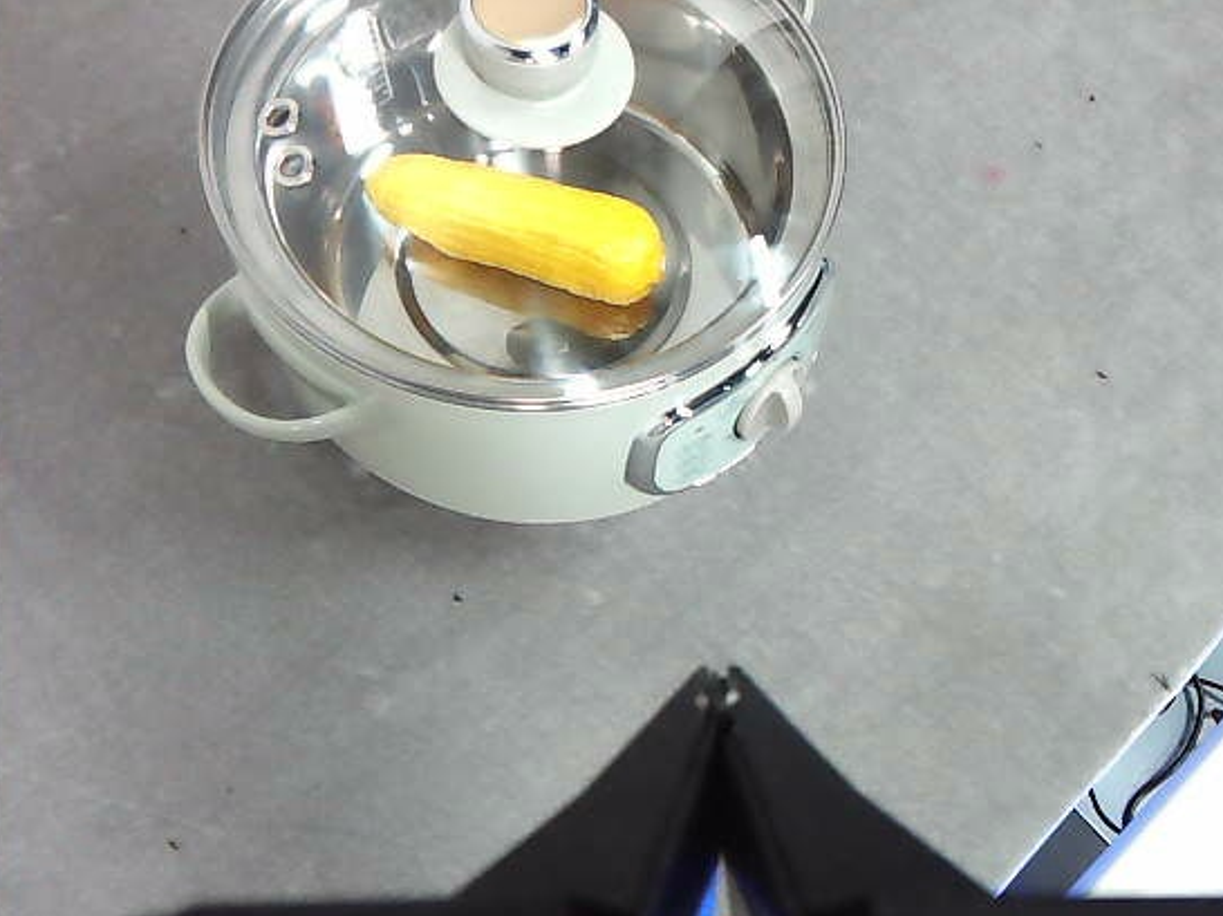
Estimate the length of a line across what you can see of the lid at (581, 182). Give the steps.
Physical size ≈ 23.3 cm
Edges: (207, 182), (841, 182)
Size in pixels = 841 - 207 = 634 px
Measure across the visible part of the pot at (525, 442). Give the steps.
Physical size ≈ 21.7 cm
Edges: (222, 240), (825, 240)
Size in pixels = 825 - 222 = 603 px
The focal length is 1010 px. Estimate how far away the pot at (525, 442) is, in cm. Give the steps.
Depth = focal length · physical size / size in pixels = 1010 · 21.7 / 603 = 36.3 cm
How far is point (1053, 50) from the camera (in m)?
0.618
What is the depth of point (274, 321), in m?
0.364
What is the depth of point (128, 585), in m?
0.448
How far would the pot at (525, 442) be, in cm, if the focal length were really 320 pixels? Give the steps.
Depth = focal length · physical size / size in pixels = 320 · 21.7 / 603 = 11.5 cm
